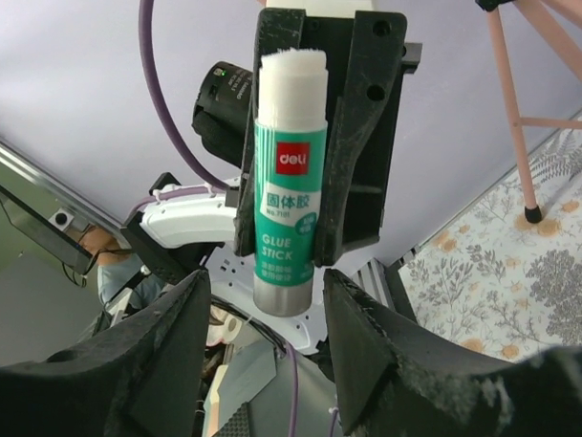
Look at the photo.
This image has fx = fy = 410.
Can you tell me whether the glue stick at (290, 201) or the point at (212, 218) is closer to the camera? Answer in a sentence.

Of the glue stick at (290, 201) and the point at (212, 218), nearest the camera position is the glue stick at (290, 201).

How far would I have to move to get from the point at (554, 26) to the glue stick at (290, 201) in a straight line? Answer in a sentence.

Between the point at (554, 26) and the glue stick at (290, 201), the distance is 51.1 cm.

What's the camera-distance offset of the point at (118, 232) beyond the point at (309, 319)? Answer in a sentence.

From the camera, the point at (118, 232) is more distant than the point at (309, 319) by 28.8 cm.

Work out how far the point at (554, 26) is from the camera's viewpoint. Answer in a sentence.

The z-distance from the camera to the point at (554, 26) is 47.5 cm.

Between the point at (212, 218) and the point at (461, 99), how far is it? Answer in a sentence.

A straight line from the point at (461, 99) to the point at (212, 218) would be 55.3 cm long.

